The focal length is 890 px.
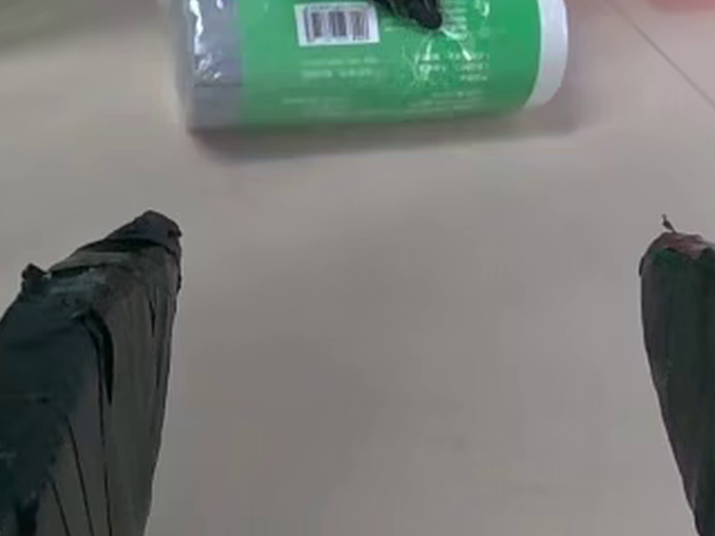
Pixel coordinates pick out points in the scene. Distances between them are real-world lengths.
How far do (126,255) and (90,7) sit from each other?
0.314 m

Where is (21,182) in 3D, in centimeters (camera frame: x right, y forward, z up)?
(-11.8, 30.4, 3.0)

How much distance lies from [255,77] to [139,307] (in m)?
0.239

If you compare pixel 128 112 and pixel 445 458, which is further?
pixel 128 112

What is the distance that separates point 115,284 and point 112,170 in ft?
0.817

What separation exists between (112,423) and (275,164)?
253 millimetres

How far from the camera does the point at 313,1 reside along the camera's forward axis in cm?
31.0

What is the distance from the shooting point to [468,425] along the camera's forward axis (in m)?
0.262

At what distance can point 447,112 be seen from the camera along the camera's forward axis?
337mm

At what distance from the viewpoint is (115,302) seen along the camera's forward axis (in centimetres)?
7.1

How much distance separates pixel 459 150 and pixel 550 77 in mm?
46

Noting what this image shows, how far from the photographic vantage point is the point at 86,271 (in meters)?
0.078

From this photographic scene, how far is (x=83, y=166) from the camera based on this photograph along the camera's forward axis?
310 millimetres

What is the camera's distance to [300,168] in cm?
32.2

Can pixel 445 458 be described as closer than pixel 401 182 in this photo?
Yes

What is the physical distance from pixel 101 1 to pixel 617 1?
0.795 feet

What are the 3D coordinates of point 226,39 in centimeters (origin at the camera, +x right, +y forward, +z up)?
(-4.6, 30.2, 8.0)

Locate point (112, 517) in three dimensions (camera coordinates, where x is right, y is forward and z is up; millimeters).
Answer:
(-20, 75, -21)

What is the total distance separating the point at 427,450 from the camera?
25.5cm

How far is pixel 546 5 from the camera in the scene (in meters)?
0.334
